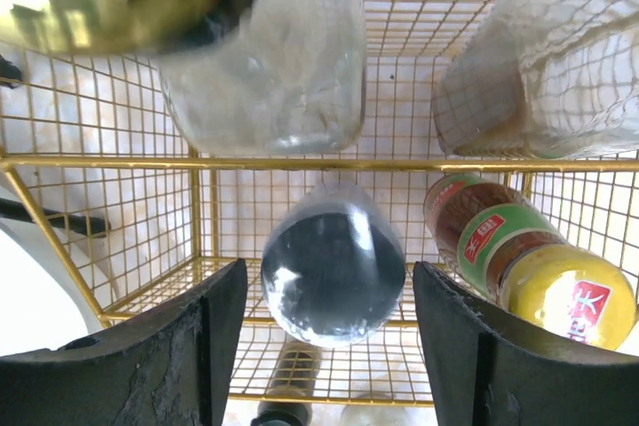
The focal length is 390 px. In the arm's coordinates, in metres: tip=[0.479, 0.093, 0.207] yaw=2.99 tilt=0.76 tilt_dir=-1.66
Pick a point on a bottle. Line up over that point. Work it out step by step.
Bottle: pixel (333, 257)
Going straight down, the gripper lands at: (330, 268)
Gap right in the image ≈ 0.002 m
Gap up in the image ≈ 0.007 m
Image right, in the arm's axes = (cos(yaw), sin(yaw)) = (cos(2.99), sin(2.99)) = (-0.989, 0.151)
Image up, in the arm's axes = (-sin(yaw), cos(yaw)) = (-0.151, -0.989)
Move = gap right · image right + gap up · image up = 0.002 · (-0.989, 0.151) + 0.007 · (-0.151, -0.989) = (-0.003, -0.007) m
Target = tip + move = (0.479, 0.093) + (-0.003, -0.007) = (0.476, 0.086) m
Length of the move = √((-0.003)² + (-0.007)²) = 0.008 m
Lined up before the move (within 0.02 m)? 0.008 < 0.02, so yes
